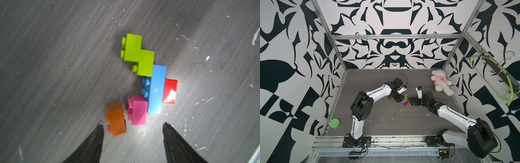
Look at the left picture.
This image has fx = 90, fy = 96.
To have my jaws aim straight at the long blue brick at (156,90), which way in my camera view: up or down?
Up.
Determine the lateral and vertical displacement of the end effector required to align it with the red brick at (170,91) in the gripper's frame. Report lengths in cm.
Right: 5.4 cm; up: 1.7 cm.
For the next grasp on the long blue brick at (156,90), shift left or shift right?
Right.
